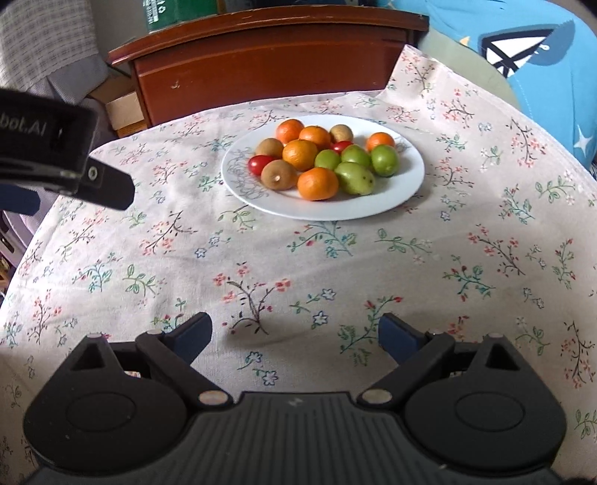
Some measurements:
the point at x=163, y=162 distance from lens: 32.0 centimeters
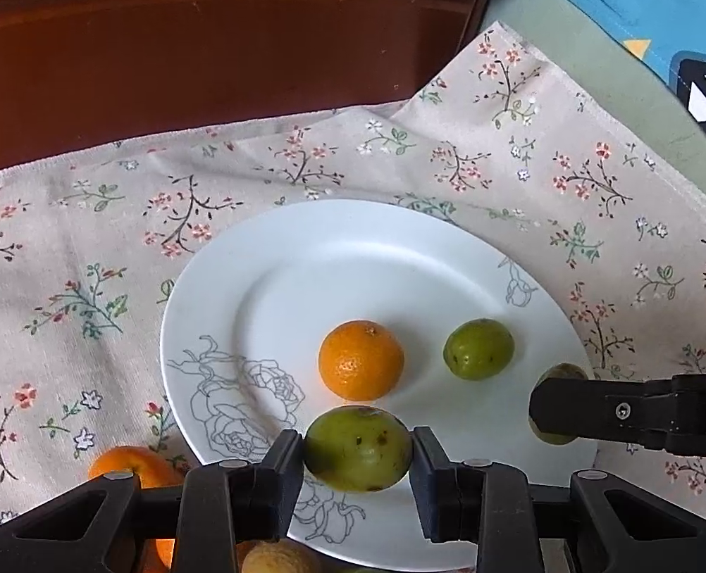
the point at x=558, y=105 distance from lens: 33.5 centimeters
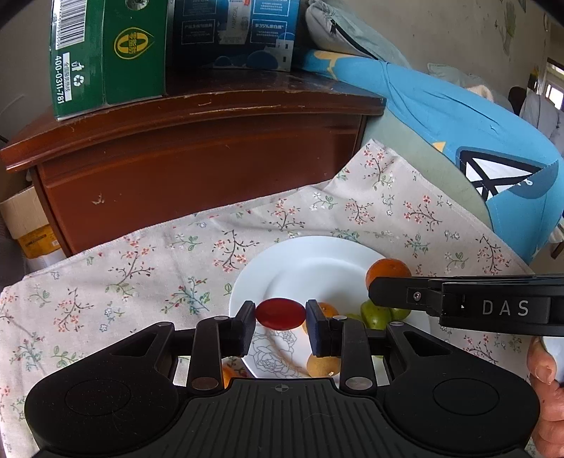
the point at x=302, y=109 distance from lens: 28.0 centimeters
